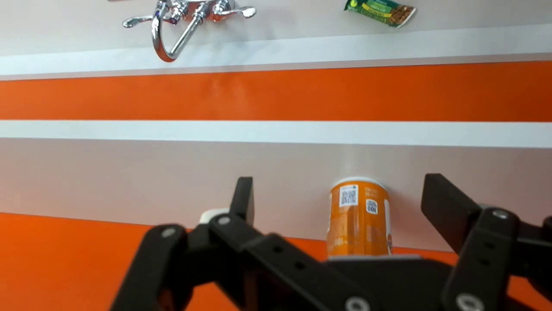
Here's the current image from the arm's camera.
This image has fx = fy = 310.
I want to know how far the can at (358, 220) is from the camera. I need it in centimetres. 26.7 centimetres
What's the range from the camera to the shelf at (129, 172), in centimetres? 35.7 centimetres
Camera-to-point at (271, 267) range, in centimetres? 8.4 centimetres
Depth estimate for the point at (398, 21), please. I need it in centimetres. 67.4 centimetres
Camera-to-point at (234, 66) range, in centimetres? 72.7 centimetres
